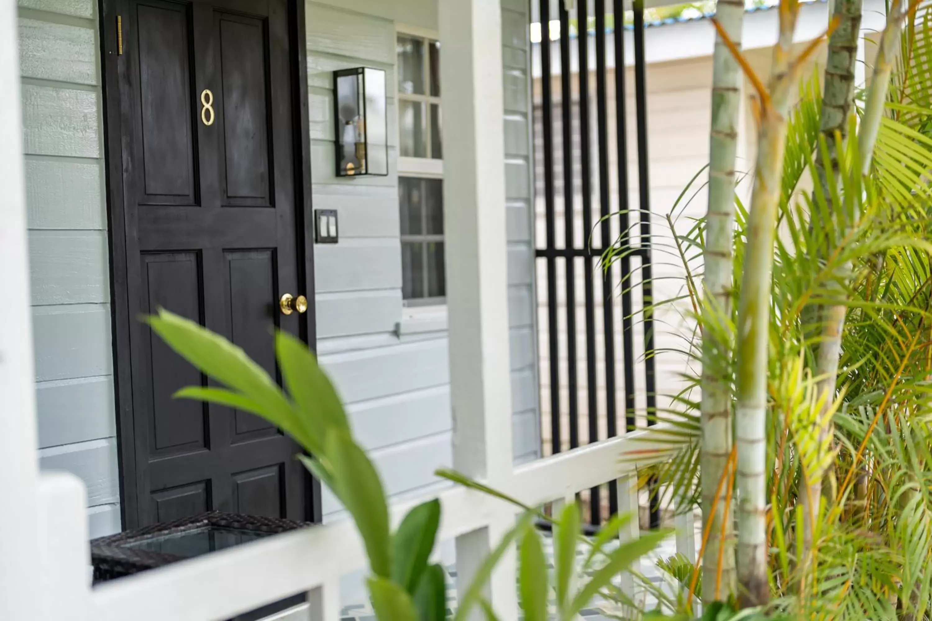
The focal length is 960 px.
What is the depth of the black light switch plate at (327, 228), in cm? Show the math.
Edges: (326, 209), (326, 243)
True size ≈ 13.5 cm
Size in pixels = 243 - 209 = 34 px
Distance = focal length · true size / size in pixels = 960 · 13.5 / 34 = 381.2 cm
